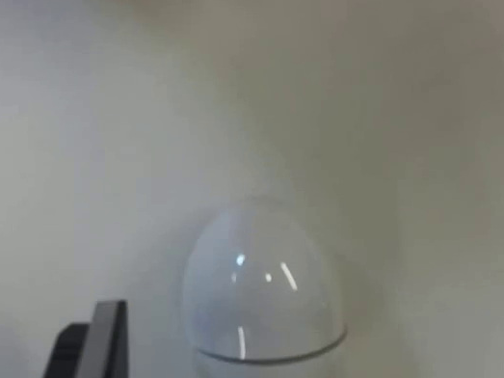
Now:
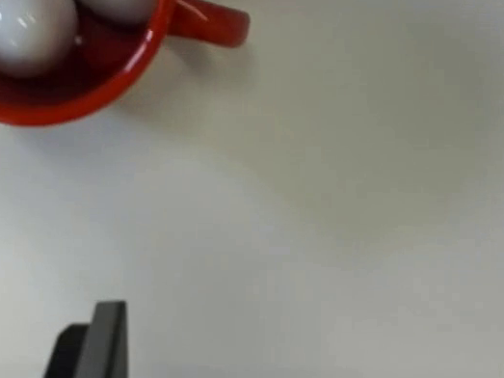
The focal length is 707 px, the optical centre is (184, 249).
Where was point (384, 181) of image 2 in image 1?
[450, 179]
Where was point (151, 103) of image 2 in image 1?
out of view
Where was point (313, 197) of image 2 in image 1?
[340, 180]
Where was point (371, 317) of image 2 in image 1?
out of view
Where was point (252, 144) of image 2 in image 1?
[268, 69]
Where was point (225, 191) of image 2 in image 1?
[204, 139]
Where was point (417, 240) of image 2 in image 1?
[474, 283]
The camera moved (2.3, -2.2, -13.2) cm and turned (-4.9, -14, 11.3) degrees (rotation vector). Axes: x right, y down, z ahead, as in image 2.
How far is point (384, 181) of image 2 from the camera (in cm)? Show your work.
Match in image 1: (450, 179)
Lens distortion: small
With the camera's turn undone = (450, 179) rotated by (4.9, 14, -11.3) degrees = (648, 26)
Shift in x = 648 - 384 = 264 px
Pixels from centre = 648 - 184 = 464 px
Depth = (focal length × move right - pixels from centre × move ahead) / shift = (707 × 2.3 - 464 × (-13.2)) / 264 = (1626.1 - (-6124.8)) / 264 = 7750.9 / 264 = 29.4 cm
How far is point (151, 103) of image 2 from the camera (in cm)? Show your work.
Match in image 1: out of view, so can't triangulate
Estimated depth ≈ 29.1 cm
